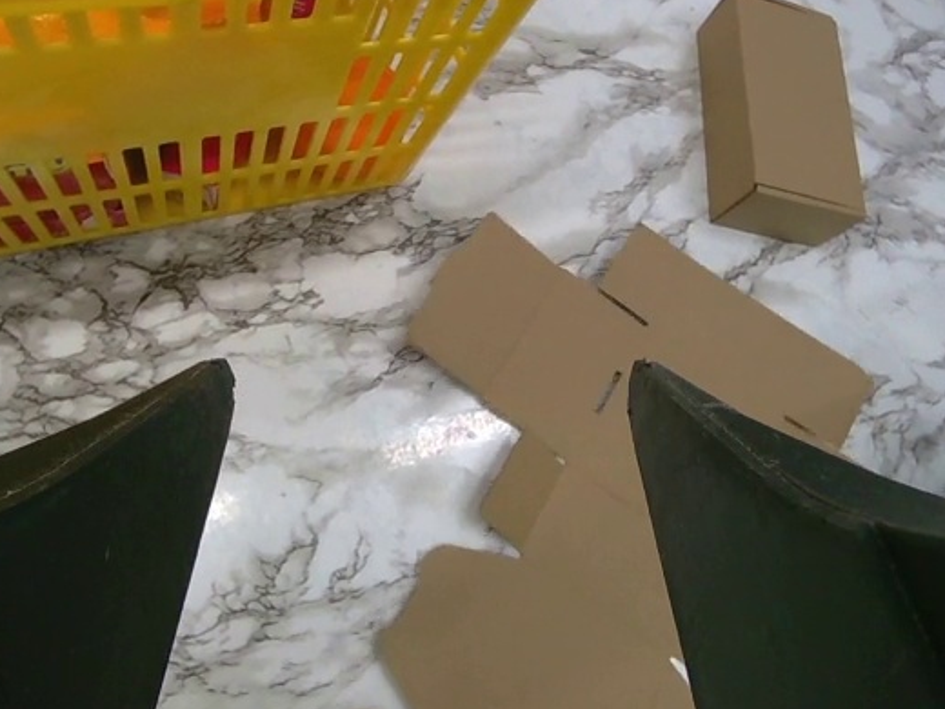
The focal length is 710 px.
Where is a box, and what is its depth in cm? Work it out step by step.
Location: (776, 115)
Endpoints: (703, 120), (850, 110)
Apparent size = sqrt((850 - 703)^2 + (120 - 110)^2) = 147 px
Actual size: about 10.4 cm
Distance = focal length * actual size / apparent size = 710 * 10.4 / 147 = 50.2 cm
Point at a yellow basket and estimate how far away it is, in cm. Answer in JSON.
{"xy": [220, 66], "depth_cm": 26.4}
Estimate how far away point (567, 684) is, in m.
0.374
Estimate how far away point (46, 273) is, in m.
0.380
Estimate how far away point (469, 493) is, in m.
0.398
